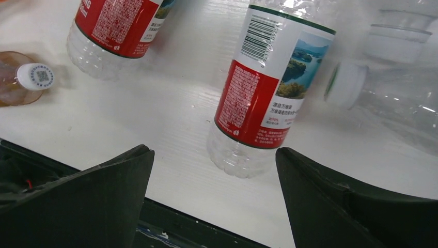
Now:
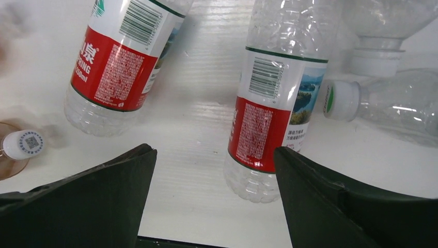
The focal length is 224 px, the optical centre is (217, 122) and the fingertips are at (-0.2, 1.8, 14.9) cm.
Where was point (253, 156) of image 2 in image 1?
[233, 124]
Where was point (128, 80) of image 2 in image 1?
[125, 22]
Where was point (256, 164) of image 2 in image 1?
[235, 132]
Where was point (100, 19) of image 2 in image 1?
out of view
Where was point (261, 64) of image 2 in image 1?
[257, 23]
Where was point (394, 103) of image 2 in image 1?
[406, 98]
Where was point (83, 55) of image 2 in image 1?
out of view
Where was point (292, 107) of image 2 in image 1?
[281, 76]
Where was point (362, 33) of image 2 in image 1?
[383, 7]
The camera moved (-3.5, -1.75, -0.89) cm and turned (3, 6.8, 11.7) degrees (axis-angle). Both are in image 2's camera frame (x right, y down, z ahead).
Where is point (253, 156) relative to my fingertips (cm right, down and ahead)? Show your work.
In image 1: (233, 124)
Lens distortion: small
Corrected for the turn = (233, 124) rotated by (-3, -6.8, -11.7) degrees = (208, 135)
Shift in x = 208 - 253 = -45 px
Pixels from centre = 208 - 217 = -9 px
Depth = (focal length * move right - pixels from centre * move ahead) / shift = (224 * (-3.5) - (-9) * (-0.89)) / (-45) = (-784 - 8.01) / (-45) = -792.01 / (-45) = 17.6 cm
Right of the camera = (x - centre x) * depth / focal length = (253 - 217) * 17.6 / 224 = 2.8 cm
Down from the camera = (y - centre y) * depth / focal length = (156 - 122) * 17.6 / 224 = 2.7 cm
Offset = (right, down, depth) - fingertips = (2.8, 2.7, 17.6) - (-0.2, 1.8, 14.9) = (3.0, 0.9, 2.7) cm
Between the fingers? no
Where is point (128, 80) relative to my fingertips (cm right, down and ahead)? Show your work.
In image 1: (125, 22)
Lens distortion: small
Corrected for the turn = (125, 22) rotated by (-3, -6.8, -11.7) degrees = (76, 54)
Shift in x = 76 - 128 = -52 px
Pixels from centre = 76 - 217 = -141 px
Depth = (focal length * move right - pixels from centre * move ahead) / shift = (224 * (-3.5) - (-141) * (-0.89)) / (-52) = (-784 - 125.49) / (-52) = -909.49 / (-52) = 17.5 cm
Right of the camera = (x - centre x) * depth / focal length = (128 - 217) * 17.5 / 224 = -7.0 cm
Down from the camera = (y - centre y) * depth / focal length = (80 - 122) * 17.5 / 224 = -3.3 cm
Offset = (right, down, depth) - fingertips = (-7.0, -3.3, 17.5) - (-0.2, 1.8, 14.9) = (-6.8, -5.1, 2.6) cm
Between the fingers? no
